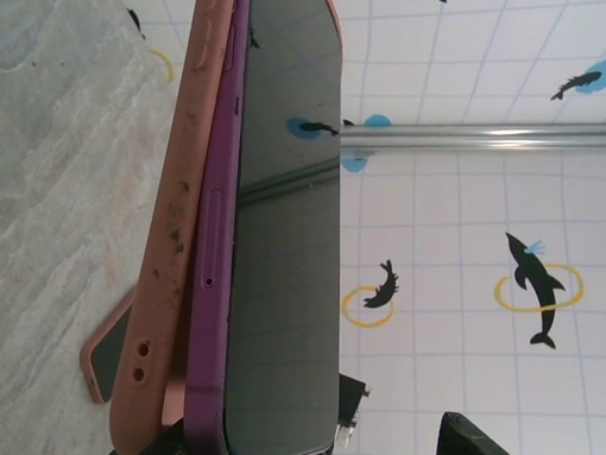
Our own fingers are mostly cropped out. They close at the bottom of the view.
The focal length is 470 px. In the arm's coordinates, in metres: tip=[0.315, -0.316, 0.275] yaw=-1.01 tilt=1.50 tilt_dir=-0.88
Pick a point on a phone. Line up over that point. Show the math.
Phone: at (288, 229)
Going straight down, the gripper lands at: (266, 437)
Gap right in the picture ≈ 0.032 m
Gap up in the picture ≈ 0.036 m
Picture right, in the arm's axes = (cos(yaw), sin(yaw)) = (cos(-1.01), sin(-1.01)) = (0.532, -0.847)
Picture up, in the arm's axes = (-sin(yaw), cos(yaw)) = (0.847, 0.532)
Move = gap right * picture right + gap up * picture up = 0.032 * (0.532, -0.847) + 0.036 * (0.847, 0.532) = (0.048, -0.008) m
Goal = tip + move = (0.315, -0.316) + (0.048, -0.008) = (0.363, -0.324) m
Distance to move = sqrt(0.048^2 + (-0.008)^2) = 0.049 m
Already lined up (within 0.02 m)? 0.049 >= 0.02, so no
